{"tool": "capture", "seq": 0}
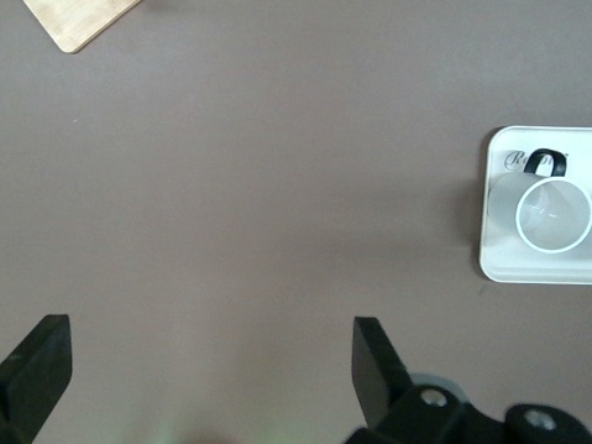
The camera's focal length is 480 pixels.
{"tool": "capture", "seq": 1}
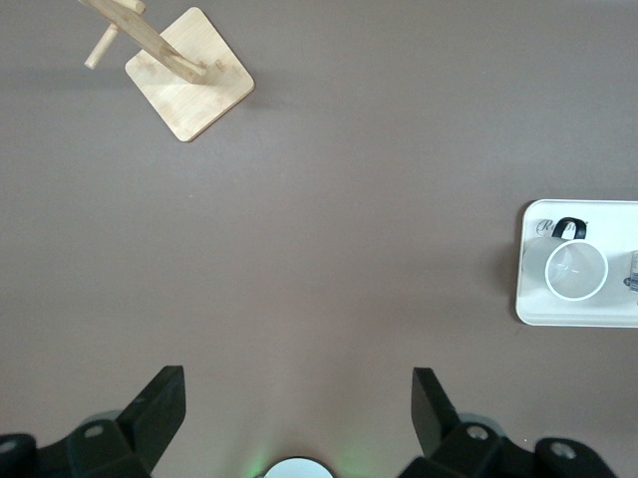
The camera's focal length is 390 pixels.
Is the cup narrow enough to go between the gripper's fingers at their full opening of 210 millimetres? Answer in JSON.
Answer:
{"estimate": true}
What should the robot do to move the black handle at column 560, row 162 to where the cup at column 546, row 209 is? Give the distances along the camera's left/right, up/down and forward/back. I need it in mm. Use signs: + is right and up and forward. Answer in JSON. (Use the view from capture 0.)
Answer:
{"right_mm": -9, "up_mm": -66, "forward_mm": 15}
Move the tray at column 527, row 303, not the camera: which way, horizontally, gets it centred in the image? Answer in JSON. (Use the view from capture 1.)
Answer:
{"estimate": "left"}
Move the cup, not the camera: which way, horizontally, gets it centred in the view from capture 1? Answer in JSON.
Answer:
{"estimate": "left"}
